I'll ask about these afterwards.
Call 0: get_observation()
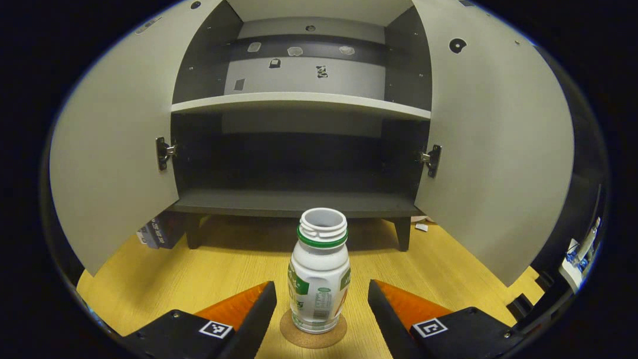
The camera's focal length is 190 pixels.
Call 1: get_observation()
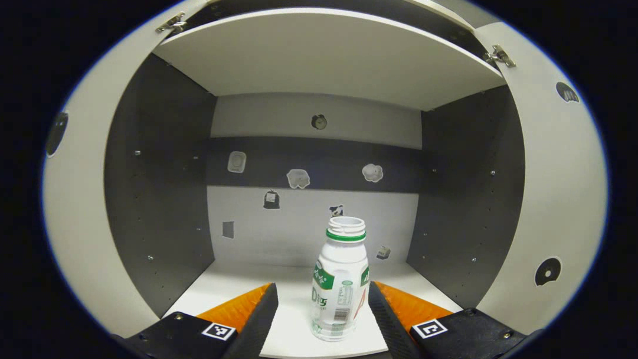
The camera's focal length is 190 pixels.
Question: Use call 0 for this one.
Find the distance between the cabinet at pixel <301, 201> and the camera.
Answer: About 30.9 centimetres.

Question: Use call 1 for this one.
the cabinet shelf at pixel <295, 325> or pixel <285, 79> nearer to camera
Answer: The cabinet shelf at pixel <295, 325> is in front.

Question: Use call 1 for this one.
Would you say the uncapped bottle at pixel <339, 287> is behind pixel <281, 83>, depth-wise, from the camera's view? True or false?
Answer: False.

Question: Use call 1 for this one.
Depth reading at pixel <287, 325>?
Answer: 19.4 centimetres from the camera.

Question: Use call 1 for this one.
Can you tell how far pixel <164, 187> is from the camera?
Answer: The depth is 21.1 centimetres.

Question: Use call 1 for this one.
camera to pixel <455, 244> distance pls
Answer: Approximately 25.8 centimetres.

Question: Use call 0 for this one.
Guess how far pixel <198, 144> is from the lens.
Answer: That's 34.1 centimetres.

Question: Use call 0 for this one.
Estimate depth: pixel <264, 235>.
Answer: It's roughly 38.8 centimetres from the lens.

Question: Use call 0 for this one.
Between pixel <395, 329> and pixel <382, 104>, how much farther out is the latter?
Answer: Just about 18.2 centimetres.

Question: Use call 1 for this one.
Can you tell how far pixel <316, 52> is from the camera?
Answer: Roughly 21.5 centimetres from the viewpoint.

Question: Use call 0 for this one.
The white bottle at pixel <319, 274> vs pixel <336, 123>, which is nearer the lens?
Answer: The white bottle at pixel <319, 274> is nearer.

